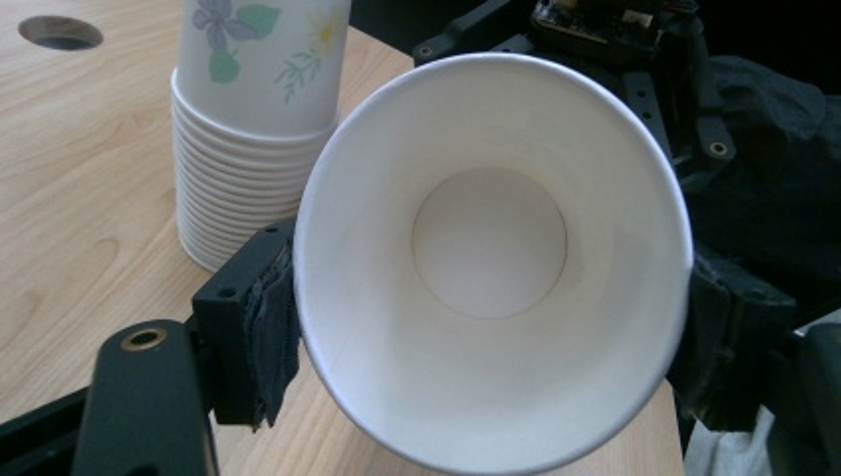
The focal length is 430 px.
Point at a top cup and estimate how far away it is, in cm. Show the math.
Position in the image: (258, 78)
Opposite edges: (177, 69), (340, 69)
Apparent size = 340 - 177 = 163 px
Actual size ≈ 6.3 cm
Depth = focal length * actual size / apparent size = 430 * 6.3 / 163 = 16.6 cm
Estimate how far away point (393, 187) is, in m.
0.11
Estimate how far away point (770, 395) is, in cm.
7.1
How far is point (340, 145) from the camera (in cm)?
8.3
